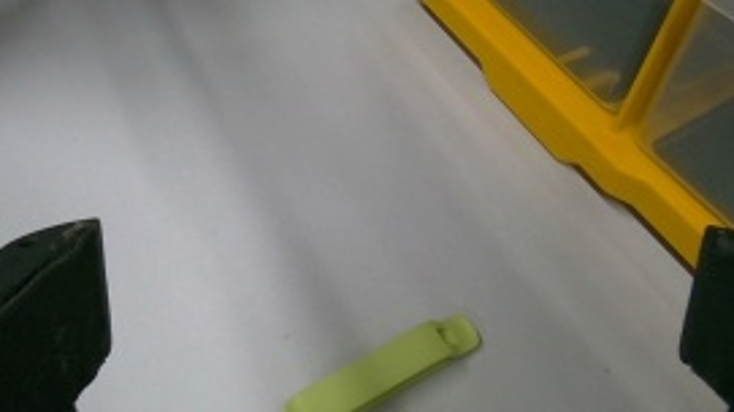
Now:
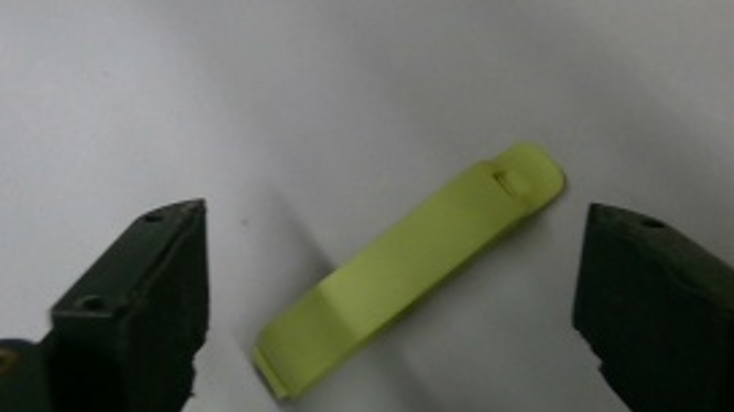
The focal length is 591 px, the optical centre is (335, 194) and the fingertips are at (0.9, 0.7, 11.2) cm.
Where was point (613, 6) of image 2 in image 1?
[523, 244]
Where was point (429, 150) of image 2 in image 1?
[403, 311]
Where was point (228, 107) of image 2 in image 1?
[288, 266]
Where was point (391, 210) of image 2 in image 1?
[376, 342]
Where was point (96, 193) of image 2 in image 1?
[197, 305]
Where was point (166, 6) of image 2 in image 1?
[259, 198]
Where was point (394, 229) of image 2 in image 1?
[376, 350]
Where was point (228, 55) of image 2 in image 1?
[293, 235]
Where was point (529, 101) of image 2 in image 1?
[466, 291]
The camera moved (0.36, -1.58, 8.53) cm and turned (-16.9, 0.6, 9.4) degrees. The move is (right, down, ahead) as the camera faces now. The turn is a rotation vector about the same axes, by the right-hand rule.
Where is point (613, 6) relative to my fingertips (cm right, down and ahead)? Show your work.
Match in image 1: (523, 244)
Lens distortion: small
With the camera's turn undone = (523, 244) rotated by (16.9, -0.6, -9.4) degrees = (512, 36)
Disparity in x = 512 − 613 = -101 px
Pixels from centre = 512 − 335 = 177 px
Depth = (focal length × move right − pixels from centre × move ahead) / disparity = (591 × 0.36 − 177 × 8.53) / (-101) = (212.76 − 1509.81) / (-101) = -1297.05 / (-101) = 12.8 cm
Right of the camera = (x − centre x) × depth / focal length = (613 − 335) × 12.8 / 591 = 6.0 cm
Down from the camera = (y − centre y) × depth / focal length = (6 − 194) × 12.8 / 591 = -4.1 cm
From the fingertips = (right, down, depth) − fingertips = (6.0, -4.1, 12.8) − (0.9, 0.7, 11.2) = (5.1, -4.8, 1.6) cm
Would closing now pinch that exact spot? no
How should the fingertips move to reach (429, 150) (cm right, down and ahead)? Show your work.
Match in image 1: (403, 311)
Lens distortion: small
With the camera's turn undone = (403, 311) rotated by (16.9, -0.6, -9.4) degrees = (400, 124)
Disparity in x = 400 − 429 = -29 px
Pixels from centre = 400 − 335 = 65 px
Depth = (focal length × move right − pixels from centre × move ahead) / disparity = (591 × 0.36 − 65 × 8.53) / (-29) = (212.76 − 554.45) / (-29) = -341.69 / (-29) = 11.8 cm
Right of the camera = (x − centre x) × depth / focal length = (429 − 335) × 11.8 / 591 = 1.9 cm
Down from the camera = (y − centre y) × depth / focal length = (150 − 194) × 11.8 / 591 = -0.9 cm
From the fingertips = (right, down, depth) − fingertips = (1.9, -0.9, 11.8) − (0.9, 0.7, 11.2) = (1.0, -1.6, 0.6) cm
Would closing now pinch that exact spot? maybe
